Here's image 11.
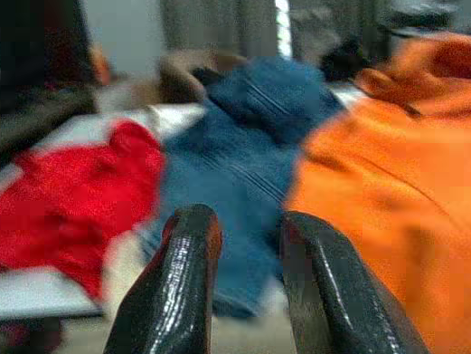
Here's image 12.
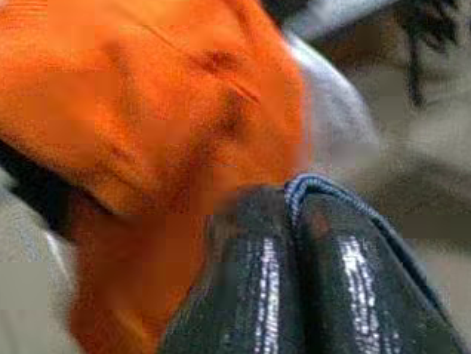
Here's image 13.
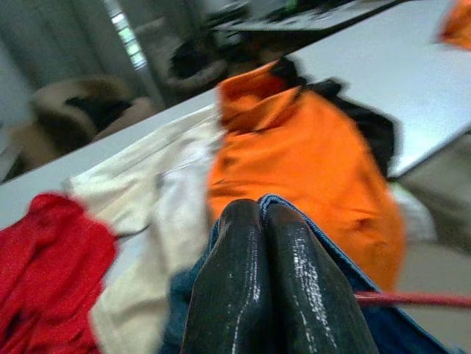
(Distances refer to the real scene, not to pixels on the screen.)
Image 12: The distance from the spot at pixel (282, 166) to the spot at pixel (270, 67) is 0.070 metres.
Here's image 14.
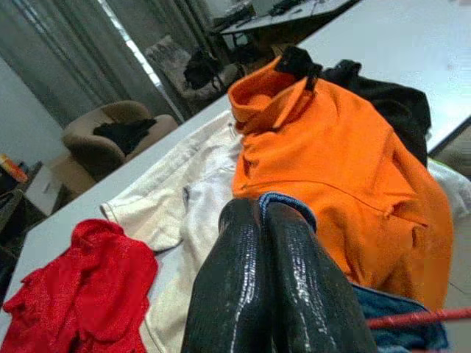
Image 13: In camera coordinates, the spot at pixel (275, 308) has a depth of 0.060 metres.
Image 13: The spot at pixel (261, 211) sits 0.089 metres from the camera.
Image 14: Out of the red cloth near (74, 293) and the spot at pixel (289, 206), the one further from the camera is the red cloth near (74, 293).
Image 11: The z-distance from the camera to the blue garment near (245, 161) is 0.377 metres.
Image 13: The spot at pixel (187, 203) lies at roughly 0.419 metres from the camera.
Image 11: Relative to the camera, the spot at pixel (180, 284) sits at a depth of 0.064 metres.
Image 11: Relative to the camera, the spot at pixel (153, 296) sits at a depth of 0.064 metres.
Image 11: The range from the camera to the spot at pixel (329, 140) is 0.333 metres.
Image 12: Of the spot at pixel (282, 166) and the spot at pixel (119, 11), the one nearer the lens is the spot at pixel (119, 11).
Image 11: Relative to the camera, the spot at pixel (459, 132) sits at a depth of 0.311 metres.
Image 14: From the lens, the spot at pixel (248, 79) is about 0.431 metres away.
